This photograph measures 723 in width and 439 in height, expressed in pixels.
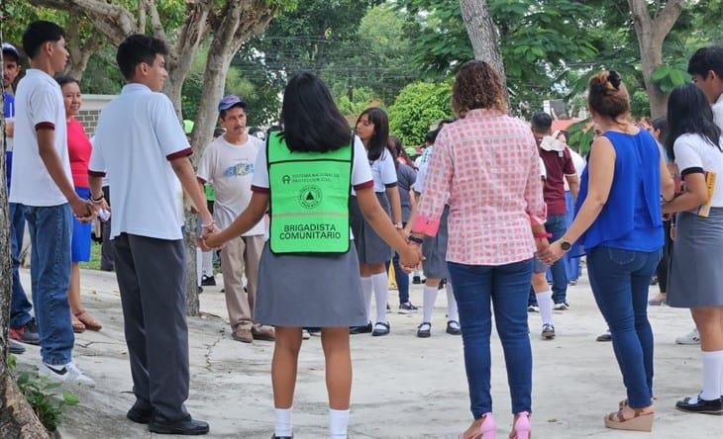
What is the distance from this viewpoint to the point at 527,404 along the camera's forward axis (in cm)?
593

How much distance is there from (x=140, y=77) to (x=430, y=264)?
15.8 feet

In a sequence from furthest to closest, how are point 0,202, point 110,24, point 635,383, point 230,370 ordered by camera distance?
point 110,24 → point 230,370 → point 635,383 → point 0,202

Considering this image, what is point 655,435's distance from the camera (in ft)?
20.2

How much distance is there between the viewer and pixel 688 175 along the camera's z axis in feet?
21.2

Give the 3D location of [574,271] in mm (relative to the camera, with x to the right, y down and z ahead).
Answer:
(2849, 694, 14906)

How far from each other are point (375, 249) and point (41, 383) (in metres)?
4.66

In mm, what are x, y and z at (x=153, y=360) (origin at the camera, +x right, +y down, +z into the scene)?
(-1092, 739, 5852)

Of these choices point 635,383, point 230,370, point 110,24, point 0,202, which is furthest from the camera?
point 110,24

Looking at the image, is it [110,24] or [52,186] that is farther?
[110,24]

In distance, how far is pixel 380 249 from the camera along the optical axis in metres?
10.2

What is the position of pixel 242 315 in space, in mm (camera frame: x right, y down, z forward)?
(-1065, 862, 9969)

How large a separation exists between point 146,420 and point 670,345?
510cm

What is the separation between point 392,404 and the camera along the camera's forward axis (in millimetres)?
7258

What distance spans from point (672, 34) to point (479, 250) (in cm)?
1722

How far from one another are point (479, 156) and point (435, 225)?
0.43 meters

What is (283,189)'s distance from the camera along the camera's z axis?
5488 mm

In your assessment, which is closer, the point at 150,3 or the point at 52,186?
the point at 52,186

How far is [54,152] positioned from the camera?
6.41 m

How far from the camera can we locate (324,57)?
5462cm

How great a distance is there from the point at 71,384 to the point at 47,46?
2.03m

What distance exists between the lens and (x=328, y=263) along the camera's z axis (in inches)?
216

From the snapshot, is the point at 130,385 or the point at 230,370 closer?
the point at 130,385
